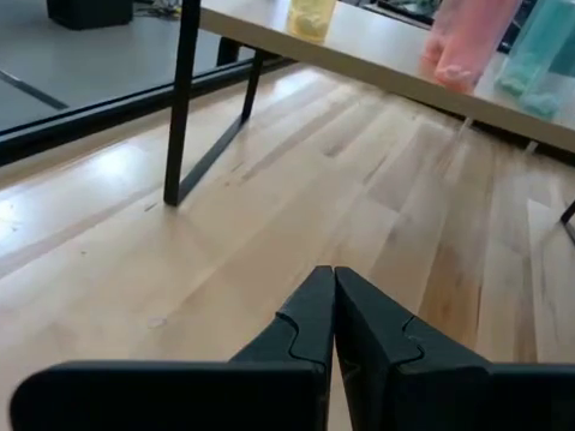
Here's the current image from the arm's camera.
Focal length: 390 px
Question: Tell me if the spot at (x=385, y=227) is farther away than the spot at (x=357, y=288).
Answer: yes

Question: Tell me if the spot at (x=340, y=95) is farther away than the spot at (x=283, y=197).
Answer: yes

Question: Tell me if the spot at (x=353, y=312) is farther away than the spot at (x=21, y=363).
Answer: no

